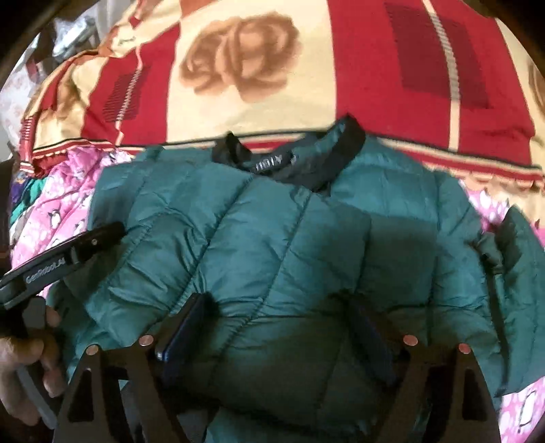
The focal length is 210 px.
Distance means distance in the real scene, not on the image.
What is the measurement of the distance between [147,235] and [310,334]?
0.423ft

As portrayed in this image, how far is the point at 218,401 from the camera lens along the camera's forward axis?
0.078 m

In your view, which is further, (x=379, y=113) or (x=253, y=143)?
(x=253, y=143)

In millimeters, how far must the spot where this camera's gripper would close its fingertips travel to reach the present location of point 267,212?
55

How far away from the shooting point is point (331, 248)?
0.122 meters

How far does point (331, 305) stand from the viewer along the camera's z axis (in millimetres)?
109

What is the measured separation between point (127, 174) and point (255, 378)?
24.2 centimetres

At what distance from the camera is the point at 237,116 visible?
0.765ft

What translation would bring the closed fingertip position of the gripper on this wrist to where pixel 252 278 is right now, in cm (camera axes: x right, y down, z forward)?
(-1.3, -1.6, -1.6)

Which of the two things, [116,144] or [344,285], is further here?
[116,144]

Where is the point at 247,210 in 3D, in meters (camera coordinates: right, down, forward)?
(-0.017, -0.020, 0.133)

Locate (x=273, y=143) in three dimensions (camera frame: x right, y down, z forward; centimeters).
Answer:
(-0.1, -11.9, 23.5)

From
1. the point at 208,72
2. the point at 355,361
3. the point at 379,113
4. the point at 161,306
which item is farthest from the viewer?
the point at 208,72

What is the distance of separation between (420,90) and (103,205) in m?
0.369

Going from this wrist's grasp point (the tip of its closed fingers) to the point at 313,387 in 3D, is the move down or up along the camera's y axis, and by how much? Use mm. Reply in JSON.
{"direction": "down", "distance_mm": 34}

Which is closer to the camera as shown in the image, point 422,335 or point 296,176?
point 422,335

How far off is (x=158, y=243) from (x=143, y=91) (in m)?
0.364

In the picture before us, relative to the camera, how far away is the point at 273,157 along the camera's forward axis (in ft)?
0.680

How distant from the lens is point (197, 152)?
23.2 cm

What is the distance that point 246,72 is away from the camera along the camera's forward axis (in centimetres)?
20.0

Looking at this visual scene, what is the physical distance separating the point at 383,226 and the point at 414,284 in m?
0.051

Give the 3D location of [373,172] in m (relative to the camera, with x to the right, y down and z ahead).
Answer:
(0.088, -0.062, 0.167)

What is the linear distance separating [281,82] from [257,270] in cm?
21.6

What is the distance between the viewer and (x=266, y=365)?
0.295 ft

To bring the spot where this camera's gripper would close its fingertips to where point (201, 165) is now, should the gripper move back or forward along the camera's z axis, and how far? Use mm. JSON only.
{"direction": "forward", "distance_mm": 35}

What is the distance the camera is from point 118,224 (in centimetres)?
14.7

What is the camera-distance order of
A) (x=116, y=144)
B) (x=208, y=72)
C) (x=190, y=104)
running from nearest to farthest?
1. (x=208, y=72)
2. (x=190, y=104)
3. (x=116, y=144)
